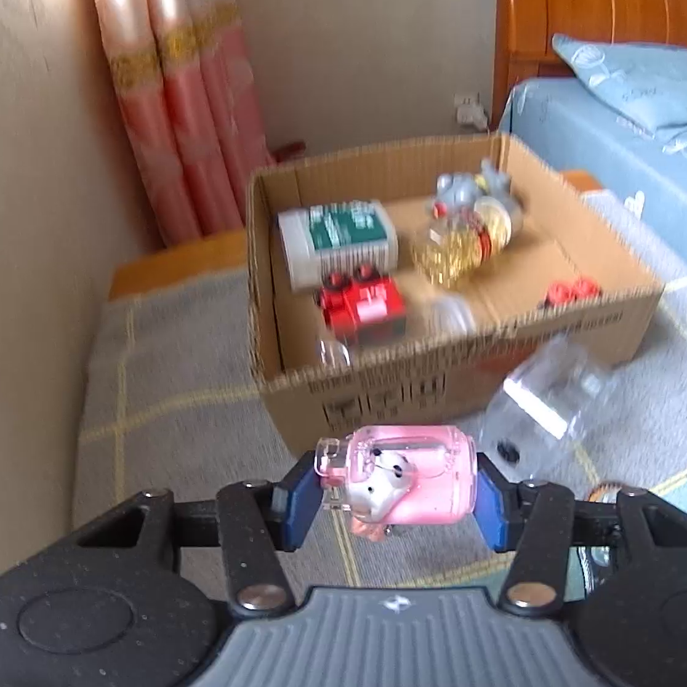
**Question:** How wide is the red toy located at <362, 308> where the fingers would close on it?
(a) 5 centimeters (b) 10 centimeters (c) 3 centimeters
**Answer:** (a)

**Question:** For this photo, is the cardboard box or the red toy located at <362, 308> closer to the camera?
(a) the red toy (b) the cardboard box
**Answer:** (b)

